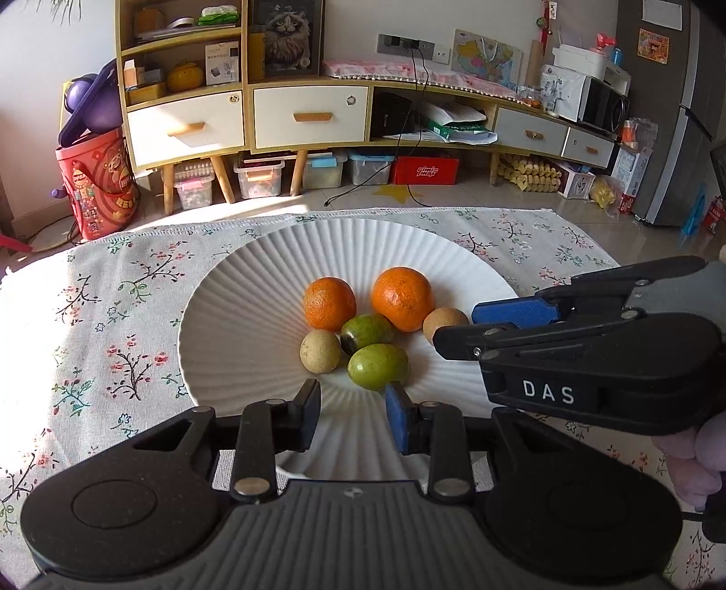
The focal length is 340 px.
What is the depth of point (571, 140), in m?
1.247
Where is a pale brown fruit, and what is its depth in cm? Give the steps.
Position in the image: (320, 351)
Endpoints: (319, 374), (322, 330)
Apparent size = √((322 - 319)² + (374 - 330)²) = 44 px
Physical size ≈ 2.6 cm
Depth = focal length × physical size / apparent size = 340 × 2.6 / 44 = 20.1 cm
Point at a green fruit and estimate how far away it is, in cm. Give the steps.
Position in the image: (366, 332)
Endpoints: (340, 340), (391, 323)
Apparent size = √((391 - 340)² + (340 - 323)²) = 54 px
Physical size ≈ 3.3 cm
Depth = focal length × physical size / apparent size = 340 × 3.3 / 54 = 20.8 cm
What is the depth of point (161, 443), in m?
0.075
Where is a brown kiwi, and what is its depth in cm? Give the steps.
Position in the image: (445, 323)
Endpoints: (422, 332), (461, 311)
Apparent size = √((461 - 422)² + (332 - 311)²) = 44 px
Physical size ≈ 2.6 cm
Depth = focal length × physical size / apparent size = 340 × 2.6 / 44 = 20.1 cm
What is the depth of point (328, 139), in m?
1.009
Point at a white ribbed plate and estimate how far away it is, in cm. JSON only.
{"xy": [254, 318], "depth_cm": 21.2}
